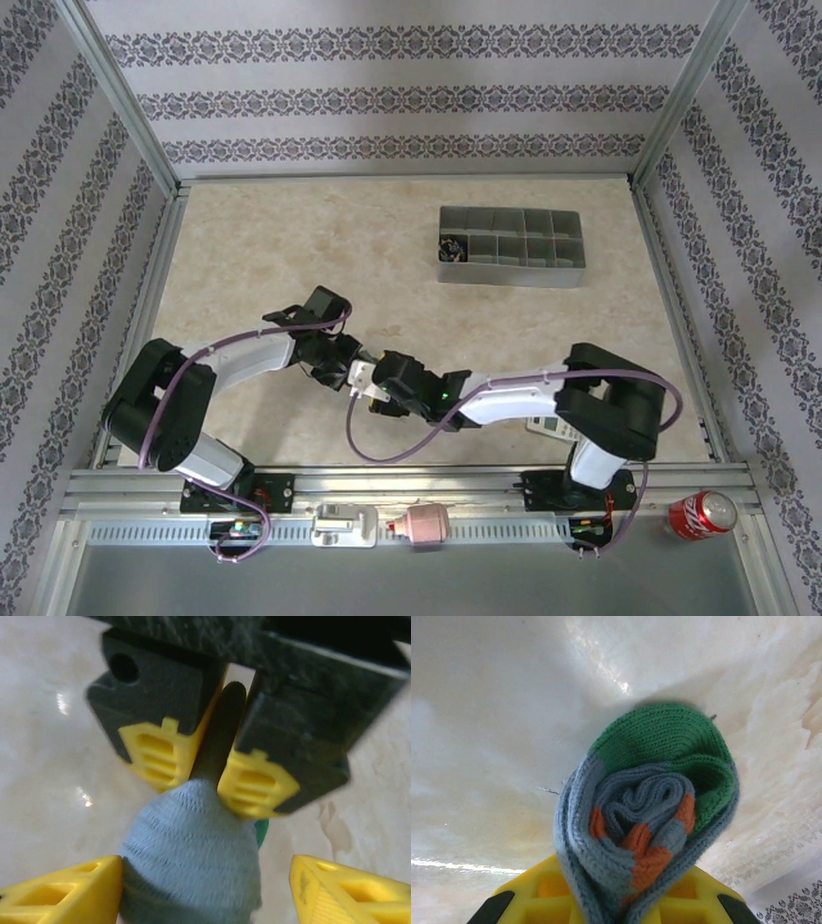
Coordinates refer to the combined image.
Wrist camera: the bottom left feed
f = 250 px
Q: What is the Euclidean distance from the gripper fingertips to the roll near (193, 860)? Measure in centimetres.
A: About 1.5 cm straight-line.
